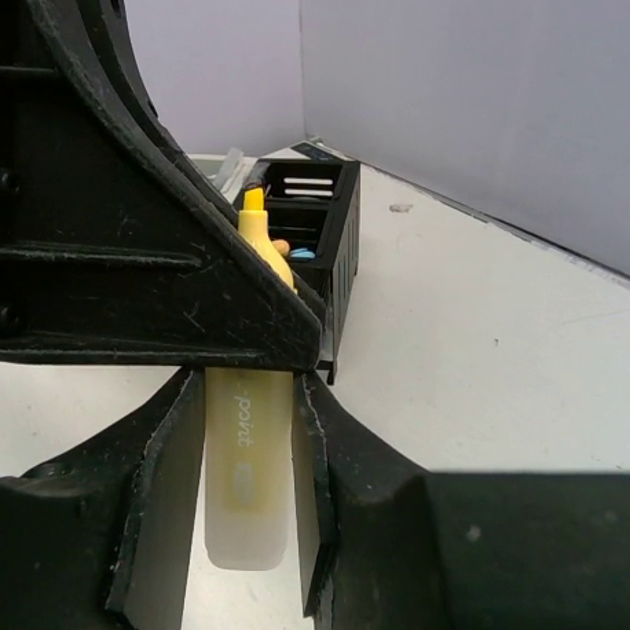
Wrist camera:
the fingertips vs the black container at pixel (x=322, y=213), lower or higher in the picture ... lower
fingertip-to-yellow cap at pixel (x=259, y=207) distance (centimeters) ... 4.6
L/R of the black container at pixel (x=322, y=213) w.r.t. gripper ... right
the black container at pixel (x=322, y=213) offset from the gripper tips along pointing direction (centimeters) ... 28.7
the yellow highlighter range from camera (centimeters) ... 13.9
